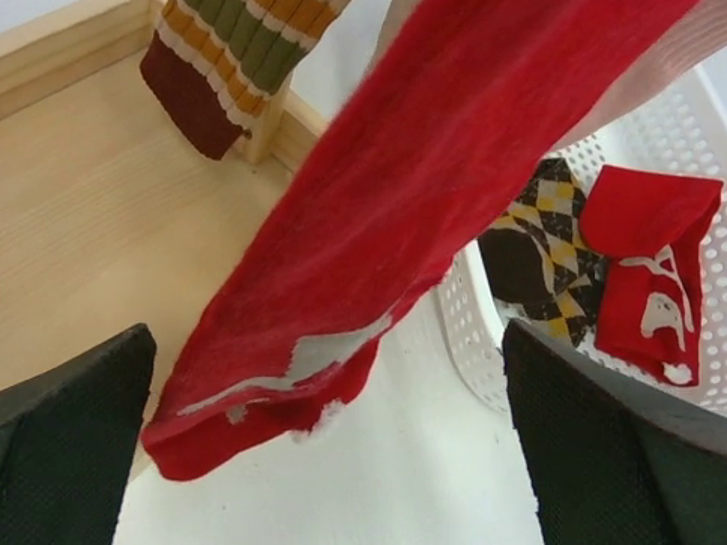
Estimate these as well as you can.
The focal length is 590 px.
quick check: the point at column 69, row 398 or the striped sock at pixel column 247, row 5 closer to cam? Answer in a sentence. Between the point at column 69, row 398 and the striped sock at pixel column 247, row 5, the lens is nearest to the point at column 69, row 398.
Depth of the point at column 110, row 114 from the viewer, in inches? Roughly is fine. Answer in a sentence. The depth of the point at column 110, row 114 is 15 in.
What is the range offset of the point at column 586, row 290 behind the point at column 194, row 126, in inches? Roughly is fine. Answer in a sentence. The front-to-back separation from the point at column 194, row 126 back to the point at column 586, row 290 is 3 in.
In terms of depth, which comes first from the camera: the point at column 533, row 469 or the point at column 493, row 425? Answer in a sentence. For the point at column 533, row 469 versus the point at column 493, row 425, closer to the camera is the point at column 533, row 469.
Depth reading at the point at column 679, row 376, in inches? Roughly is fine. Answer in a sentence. The estimated depth of the point at column 679, row 376 from the camera is 16 in.
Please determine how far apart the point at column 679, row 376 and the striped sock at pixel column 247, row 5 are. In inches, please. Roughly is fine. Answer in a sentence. The Euclidean distance from the point at column 679, row 376 to the striped sock at pixel column 247, row 5 measures 14 in.
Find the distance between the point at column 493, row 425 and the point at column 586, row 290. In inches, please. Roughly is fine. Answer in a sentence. From the point at column 493, row 425 to the point at column 586, row 290 it is 5 in.
